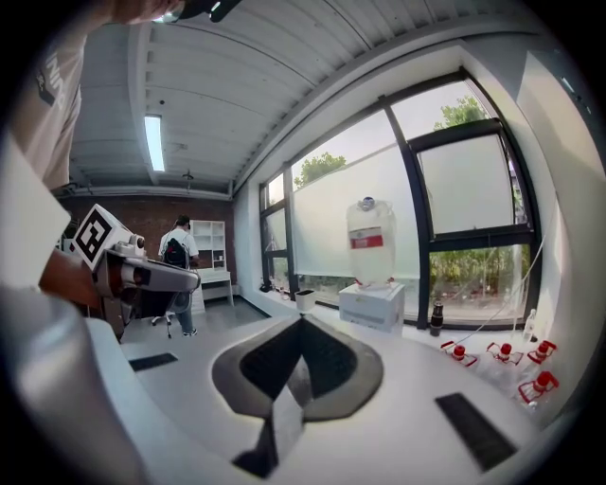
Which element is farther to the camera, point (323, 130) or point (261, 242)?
point (261, 242)

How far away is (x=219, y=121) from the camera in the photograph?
1405 mm

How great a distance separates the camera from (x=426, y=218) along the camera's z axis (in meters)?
0.869

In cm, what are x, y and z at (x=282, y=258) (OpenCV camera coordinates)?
(-38.5, 25.5, 242.7)

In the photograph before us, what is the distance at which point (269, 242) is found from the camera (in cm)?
273.3

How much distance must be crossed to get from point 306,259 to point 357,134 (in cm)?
169.4

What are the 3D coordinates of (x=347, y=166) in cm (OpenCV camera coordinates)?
(47.5, -87.3, 146.6)

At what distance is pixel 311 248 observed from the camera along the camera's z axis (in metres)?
1.918

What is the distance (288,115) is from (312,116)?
16.01 inches

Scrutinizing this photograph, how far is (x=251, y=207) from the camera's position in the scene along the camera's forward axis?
8.883ft

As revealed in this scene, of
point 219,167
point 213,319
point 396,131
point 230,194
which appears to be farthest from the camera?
point 230,194

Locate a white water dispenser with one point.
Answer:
[370, 305]

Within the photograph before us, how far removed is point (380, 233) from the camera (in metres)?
0.655

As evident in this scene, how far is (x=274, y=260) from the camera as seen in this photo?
262.6cm

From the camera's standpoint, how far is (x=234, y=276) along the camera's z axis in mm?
3301

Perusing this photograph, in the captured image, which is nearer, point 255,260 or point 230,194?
point 255,260

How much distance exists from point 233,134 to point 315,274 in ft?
7.839

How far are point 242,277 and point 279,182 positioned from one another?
2135 mm
